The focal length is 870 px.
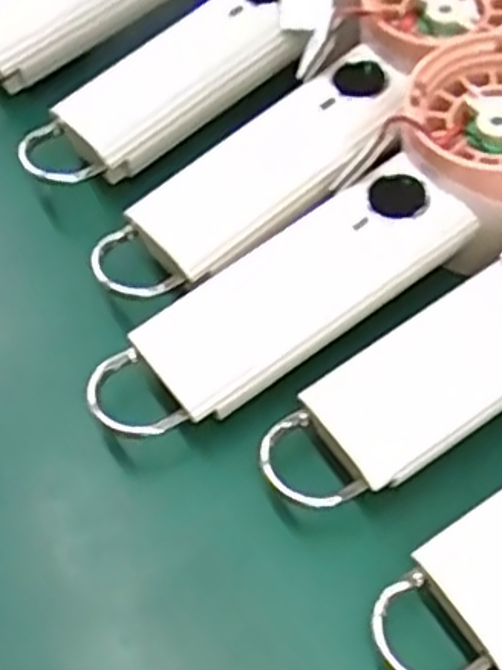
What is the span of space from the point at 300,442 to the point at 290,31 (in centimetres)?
17.7

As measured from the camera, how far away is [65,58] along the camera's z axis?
0.389 m

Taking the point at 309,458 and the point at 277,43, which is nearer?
the point at 309,458

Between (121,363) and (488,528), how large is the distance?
0.127m

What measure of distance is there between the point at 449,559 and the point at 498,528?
0.67 inches

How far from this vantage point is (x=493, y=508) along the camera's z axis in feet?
0.801

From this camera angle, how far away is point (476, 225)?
0.293m

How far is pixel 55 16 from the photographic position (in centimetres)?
38.2

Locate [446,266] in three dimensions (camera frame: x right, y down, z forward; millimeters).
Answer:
(69, -24, 305)

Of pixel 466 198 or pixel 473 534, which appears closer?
pixel 473 534

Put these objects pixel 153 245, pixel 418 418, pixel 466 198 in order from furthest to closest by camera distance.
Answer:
pixel 153 245 > pixel 466 198 > pixel 418 418

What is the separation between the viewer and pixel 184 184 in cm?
32.5

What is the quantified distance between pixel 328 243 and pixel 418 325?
41 mm

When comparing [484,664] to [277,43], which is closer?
[484,664]

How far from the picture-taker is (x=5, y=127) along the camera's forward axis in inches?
14.98

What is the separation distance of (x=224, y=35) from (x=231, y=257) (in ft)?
0.377

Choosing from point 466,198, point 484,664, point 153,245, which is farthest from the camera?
point 153,245

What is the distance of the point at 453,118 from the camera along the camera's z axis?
0.997 ft

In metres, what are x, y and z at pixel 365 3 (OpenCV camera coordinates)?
(0.043, -0.124, 0.331)

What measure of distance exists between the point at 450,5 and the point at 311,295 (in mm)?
139

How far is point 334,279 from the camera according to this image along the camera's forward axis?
28.5 cm

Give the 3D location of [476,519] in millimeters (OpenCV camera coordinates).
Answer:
(65, 53, 243)

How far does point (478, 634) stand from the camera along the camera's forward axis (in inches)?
8.91
